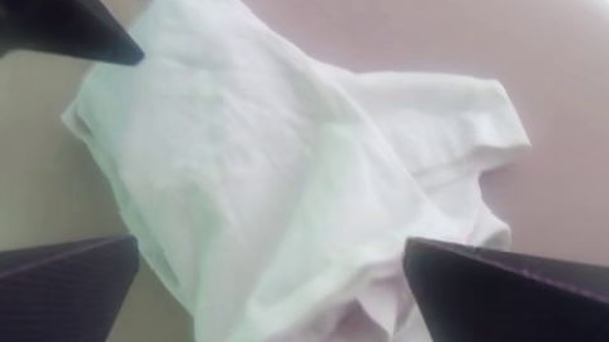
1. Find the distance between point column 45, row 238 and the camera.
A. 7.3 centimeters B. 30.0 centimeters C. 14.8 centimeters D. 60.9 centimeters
B.
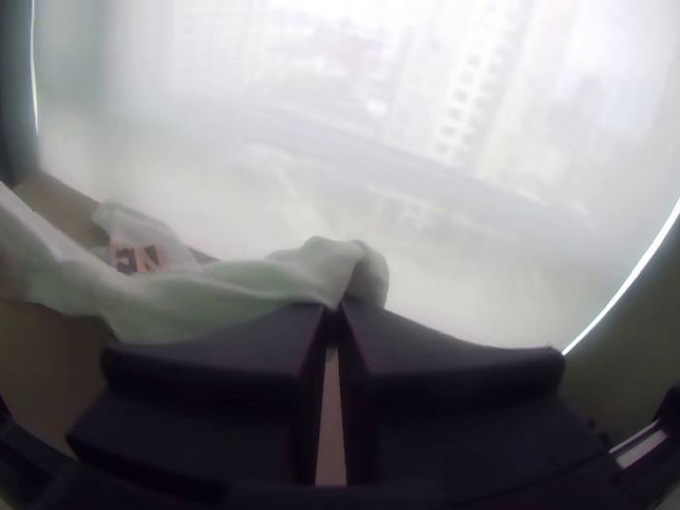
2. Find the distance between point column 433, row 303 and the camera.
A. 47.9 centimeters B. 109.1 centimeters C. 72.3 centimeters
C.
